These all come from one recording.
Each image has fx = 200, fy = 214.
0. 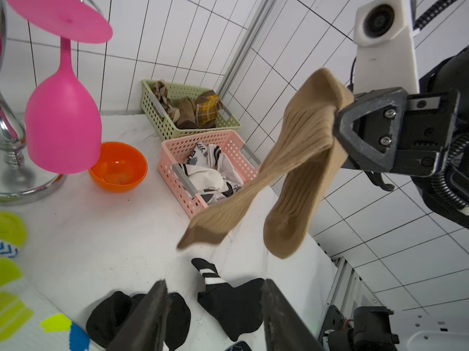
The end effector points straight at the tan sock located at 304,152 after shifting 6.5 cm to the right and 4.1 cm up.
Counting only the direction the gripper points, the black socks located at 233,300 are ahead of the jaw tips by 16.6 cm.
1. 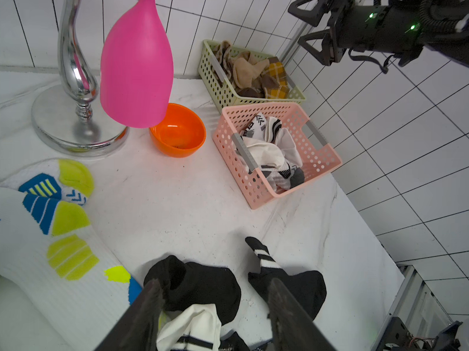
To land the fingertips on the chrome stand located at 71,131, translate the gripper 22.2 cm to the left, 0.4 cm up and 25.6 cm forward.
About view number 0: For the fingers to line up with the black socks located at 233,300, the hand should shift 4.8 cm to the right.
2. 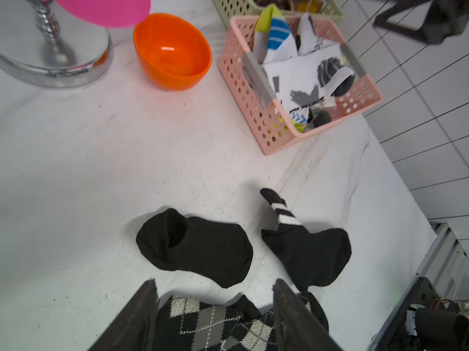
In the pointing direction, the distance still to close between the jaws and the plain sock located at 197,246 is 11.7 cm.
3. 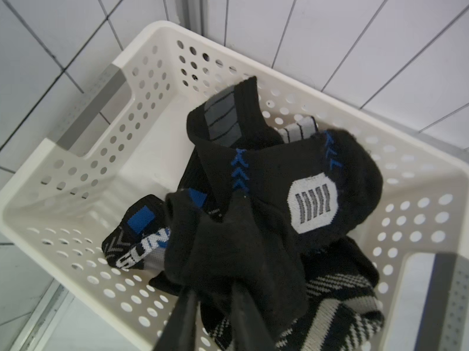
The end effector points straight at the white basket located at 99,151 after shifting 10.4 cm to the left and 2.2 cm up.
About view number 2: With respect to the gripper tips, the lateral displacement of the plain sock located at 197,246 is 1.2 cm to the left.
